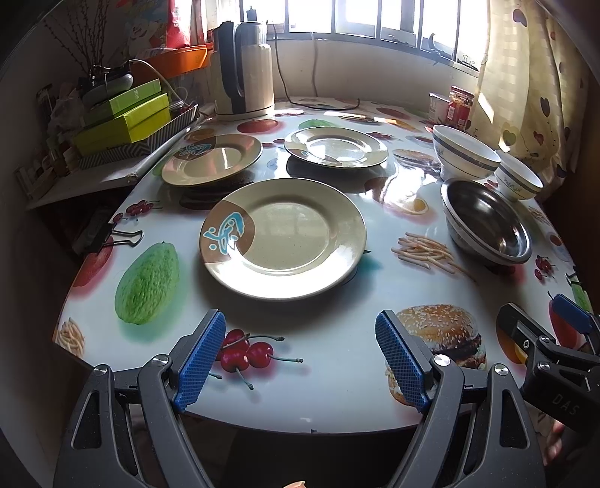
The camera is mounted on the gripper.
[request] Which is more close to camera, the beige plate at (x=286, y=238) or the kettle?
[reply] I'd say the beige plate.
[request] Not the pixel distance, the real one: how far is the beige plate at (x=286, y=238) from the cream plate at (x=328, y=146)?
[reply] Somewhere around 18.9 centimetres.
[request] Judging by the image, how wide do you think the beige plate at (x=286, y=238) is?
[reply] Around 14.5 centimetres across.
